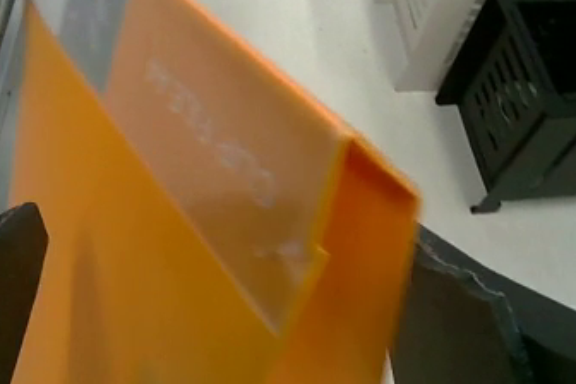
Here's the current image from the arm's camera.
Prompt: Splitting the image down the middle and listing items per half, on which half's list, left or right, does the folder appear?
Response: left

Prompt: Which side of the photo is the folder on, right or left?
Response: left

